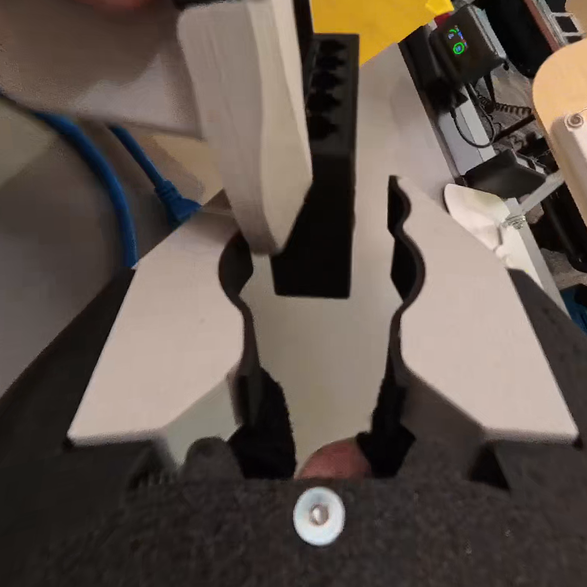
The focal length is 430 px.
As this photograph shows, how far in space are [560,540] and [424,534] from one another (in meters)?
0.015

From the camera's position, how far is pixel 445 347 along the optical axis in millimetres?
76

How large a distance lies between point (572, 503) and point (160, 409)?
5.8 centimetres

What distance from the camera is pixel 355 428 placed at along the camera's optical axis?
0.797 feet

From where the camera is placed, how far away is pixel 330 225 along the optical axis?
110mm

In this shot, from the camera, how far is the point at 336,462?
206mm

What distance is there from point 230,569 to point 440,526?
24 mm

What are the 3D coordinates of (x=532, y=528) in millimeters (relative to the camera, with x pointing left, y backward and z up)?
(-28, -52, -26)

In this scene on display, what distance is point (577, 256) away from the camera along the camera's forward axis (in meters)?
1.548

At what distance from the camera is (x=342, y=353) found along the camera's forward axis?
25.3cm

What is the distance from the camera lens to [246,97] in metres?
0.069

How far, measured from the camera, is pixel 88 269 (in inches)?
6.96

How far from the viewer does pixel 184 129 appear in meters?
0.078

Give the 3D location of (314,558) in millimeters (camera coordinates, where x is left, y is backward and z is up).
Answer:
(-3, -52, -28)

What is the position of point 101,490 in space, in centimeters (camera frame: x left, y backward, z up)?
(2.4, -6.3, -2.4)
